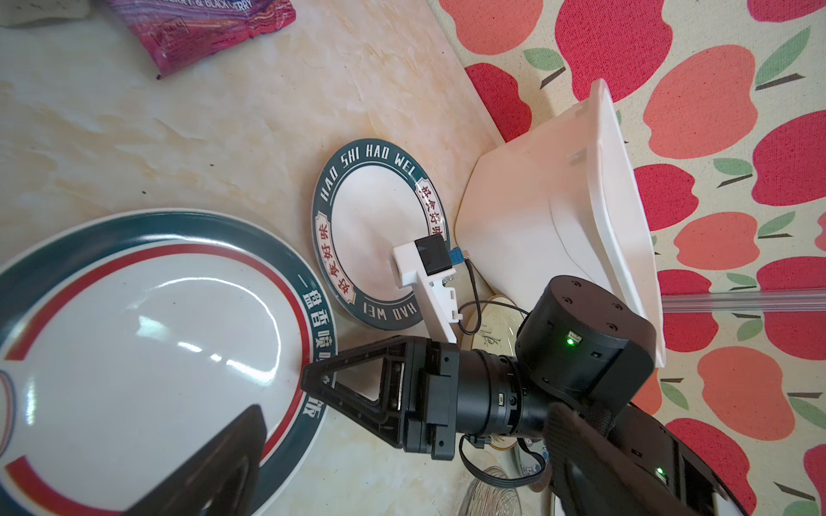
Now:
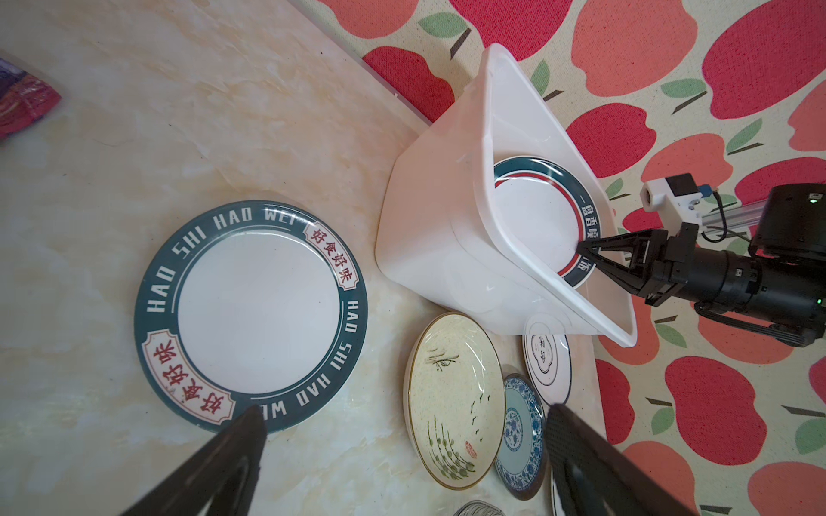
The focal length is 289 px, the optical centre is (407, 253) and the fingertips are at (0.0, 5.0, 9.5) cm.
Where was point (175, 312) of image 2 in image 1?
[331, 205]
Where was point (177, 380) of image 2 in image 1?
[327, 256]
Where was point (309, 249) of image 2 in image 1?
[416, 200]
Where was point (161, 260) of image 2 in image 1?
[333, 162]
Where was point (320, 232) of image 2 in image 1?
[427, 189]
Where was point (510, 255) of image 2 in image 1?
[604, 238]
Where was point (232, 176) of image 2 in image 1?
[375, 122]
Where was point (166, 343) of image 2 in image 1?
[324, 225]
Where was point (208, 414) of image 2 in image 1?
[341, 292]
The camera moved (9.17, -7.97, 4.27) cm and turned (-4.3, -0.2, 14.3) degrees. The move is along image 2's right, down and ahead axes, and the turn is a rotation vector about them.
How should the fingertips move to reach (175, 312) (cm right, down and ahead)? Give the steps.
In image 1: (331, 205)
Lens distortion: small
Without the rotation = (331, 205) rotated by (4.3, 0.2, -14.3) degrees = (319, 203)
Shift in x = 319 - 175 = 144 px
Pixels from centre = 319 - 407 = -88 px
Depth = (focal length * move right - pixels from centre * move ahead) / shift = (289 * 9.17 - (-88) * 4.27) / 144 = (2650.13 - (-375.76)) / 144 = 3025.89 / 144 = 21.0 cm
Right of the camera ≈ -16.9 cm
Down from the camera ≈ 4.0 cm
From the fingertips = (right, down, depth) - fingertips = (-16.9, 4.0, 21.0) - (0.0, 5.0, 9.5) = (-16.9, -1.0, 11.5) cm
Between the fingers? no
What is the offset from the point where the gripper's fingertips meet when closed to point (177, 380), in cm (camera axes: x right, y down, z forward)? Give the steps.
In image 1: (327, 256)
Lens distortion: small
Without the rotation = (327, 256) rotated by (4.3, 0.2, -14.3) degrees = (329, 254)
Shift in x = 329 - 177 = 152 px
Pixels from centre = 329 - 407 = -78 px
Depth = (focal length * move right - pixels from centre * move ahead) / shift = (289 * 9.17 - (-78) * 4.27) / 152 = (2650.13 - (-333.06)) / 152 = 2983.19 / 152 = 19.6 cm
Right of the camera ≈ -15.7 cm
Down from the camera ≈ 8.1 cm
From the fingertips = (right, down, depth) - fingertips = (-15.7, 8.1, 19.6) - (0.0, 5.0, 9.5) = (-15.7, 3.1, 10.1) cm
Between the fingers? no
